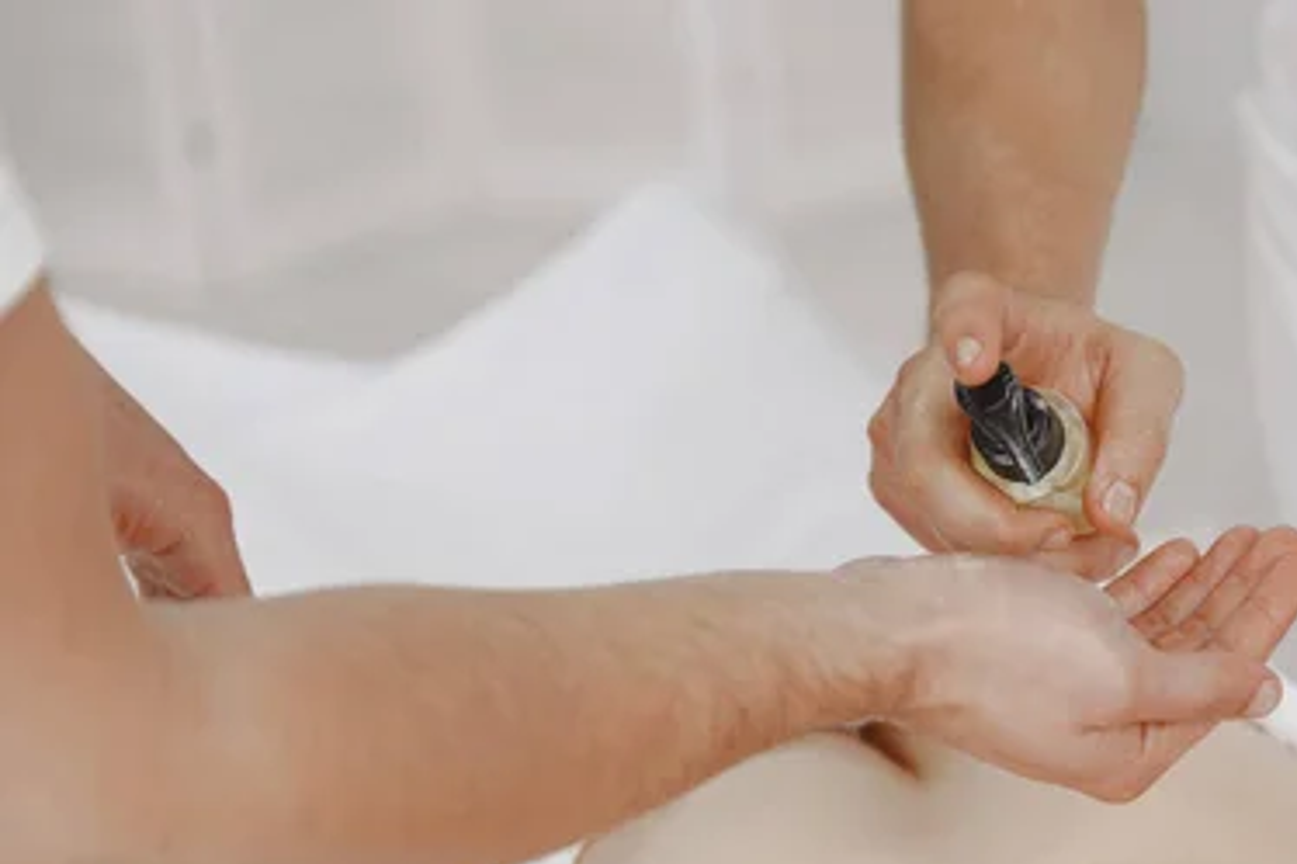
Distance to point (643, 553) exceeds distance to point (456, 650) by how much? With point (456, 650) set to zero depth, point (643, 553) sits at 0.72 metres.
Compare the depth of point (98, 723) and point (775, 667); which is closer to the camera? The nearer to the camera, of point (98, 723) and point (775, 667), is point (98, 723).
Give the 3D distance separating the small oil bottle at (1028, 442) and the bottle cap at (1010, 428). The 3D distance between the small oil bottle at (1028, 442) and the bottle cap at (1010, 428) comes to 0.01 metres.
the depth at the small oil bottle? The range from the camera to the small oil bottle is 1.57 metres.
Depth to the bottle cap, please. The distance from the camera to the bottle cap is 1.57 metres.
